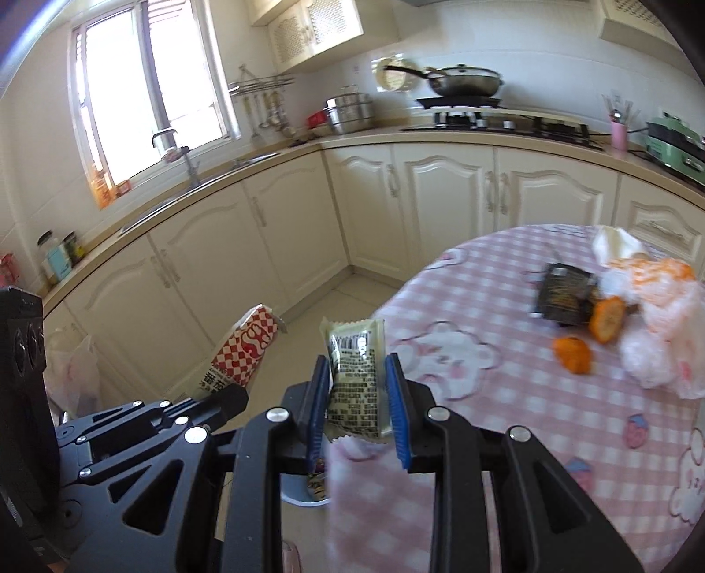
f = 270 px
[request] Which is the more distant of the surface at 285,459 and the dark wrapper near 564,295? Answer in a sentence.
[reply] Of the pair the surface at 285,459 and the dark wrapper near 564,295, the one farther out is the dark wrapper near 564,295.
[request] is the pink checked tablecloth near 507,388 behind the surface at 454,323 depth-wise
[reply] no
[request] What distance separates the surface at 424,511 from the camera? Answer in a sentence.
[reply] The z-distance from the camera to the surface at 424,511 is 0.11 meters.
